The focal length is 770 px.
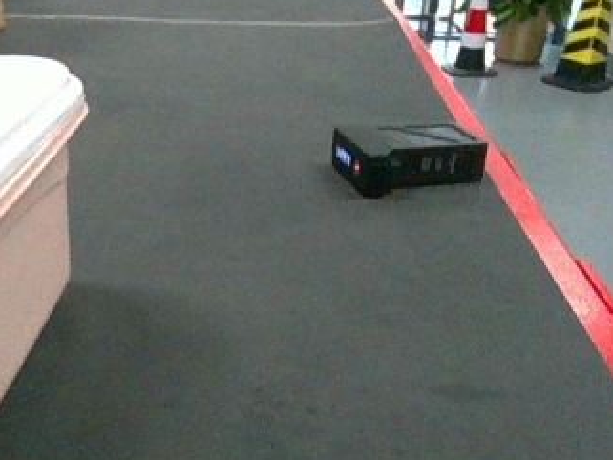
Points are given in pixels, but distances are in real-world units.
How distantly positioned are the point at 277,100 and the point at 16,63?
581 millimetres

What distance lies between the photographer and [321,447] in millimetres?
420

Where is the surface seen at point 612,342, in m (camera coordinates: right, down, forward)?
(0.208, 0.079, 0.544)

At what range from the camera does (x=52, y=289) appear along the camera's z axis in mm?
502

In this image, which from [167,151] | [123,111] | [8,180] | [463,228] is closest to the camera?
[8,180]

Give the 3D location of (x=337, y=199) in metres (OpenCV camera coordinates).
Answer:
(0.028, -0.028, 0.756)

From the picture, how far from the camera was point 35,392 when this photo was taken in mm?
446

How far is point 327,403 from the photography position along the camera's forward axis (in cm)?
45.8

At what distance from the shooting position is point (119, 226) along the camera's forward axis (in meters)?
0.677

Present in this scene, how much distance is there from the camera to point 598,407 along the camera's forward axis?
0.472 m

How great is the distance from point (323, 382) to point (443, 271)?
0.188m

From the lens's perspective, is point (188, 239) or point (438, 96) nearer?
point (188, 239)

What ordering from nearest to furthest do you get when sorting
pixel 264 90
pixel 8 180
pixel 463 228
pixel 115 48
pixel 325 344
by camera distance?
pixel 8 180, pixel 325 344, pixel 463 228, pixel 264 90, pixel 115 48

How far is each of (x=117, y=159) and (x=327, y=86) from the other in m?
0.397

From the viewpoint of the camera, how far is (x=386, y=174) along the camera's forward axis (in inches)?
29.86

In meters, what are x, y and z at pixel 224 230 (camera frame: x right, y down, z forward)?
(-0.074, 0.001, 0.680)

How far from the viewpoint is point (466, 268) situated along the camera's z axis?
2.081ft

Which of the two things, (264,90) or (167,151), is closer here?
(167,151)

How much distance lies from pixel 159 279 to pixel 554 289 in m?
0.304

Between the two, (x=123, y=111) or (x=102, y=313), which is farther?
(x=123, y=111)

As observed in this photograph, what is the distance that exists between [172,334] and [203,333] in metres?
0.021

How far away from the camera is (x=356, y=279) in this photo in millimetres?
607

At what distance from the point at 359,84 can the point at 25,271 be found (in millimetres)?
778
